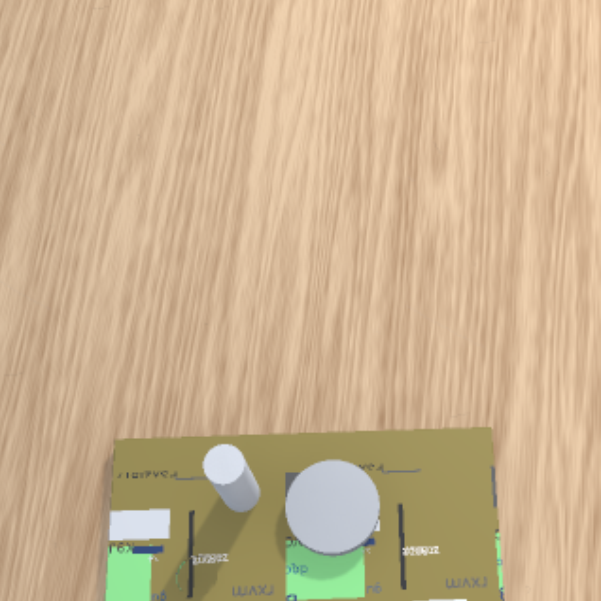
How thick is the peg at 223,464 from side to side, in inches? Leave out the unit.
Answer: 0.7
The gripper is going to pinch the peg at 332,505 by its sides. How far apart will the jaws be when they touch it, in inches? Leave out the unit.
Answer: 1.9
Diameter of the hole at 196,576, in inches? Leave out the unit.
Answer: 0.8
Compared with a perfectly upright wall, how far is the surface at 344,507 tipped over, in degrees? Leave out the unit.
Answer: 90
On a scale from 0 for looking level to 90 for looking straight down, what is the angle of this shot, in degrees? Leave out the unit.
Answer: 66
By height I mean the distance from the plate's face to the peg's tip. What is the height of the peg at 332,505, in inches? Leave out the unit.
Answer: 0.4
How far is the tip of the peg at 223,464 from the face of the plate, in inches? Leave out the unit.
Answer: 2.5
